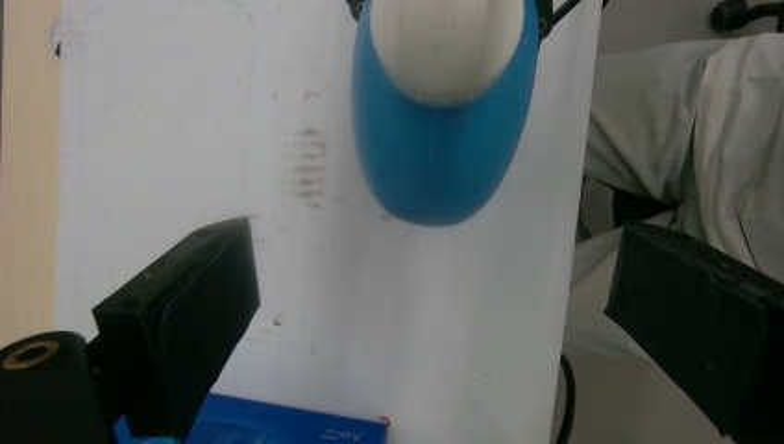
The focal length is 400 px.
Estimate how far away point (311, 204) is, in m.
0.368
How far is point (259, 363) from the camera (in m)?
0.383
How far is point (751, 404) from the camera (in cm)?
6.0
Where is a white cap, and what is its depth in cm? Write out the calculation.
Location: (444, 41)
Endpoints: (376, 53), (513, 53)
Span in the image = 513 - 376 = 137 px
Physical span ~ 3.0 cm
Distance = focal length * physical span / span in the image = 400 * 3.0 / 137 = 8.8 cm
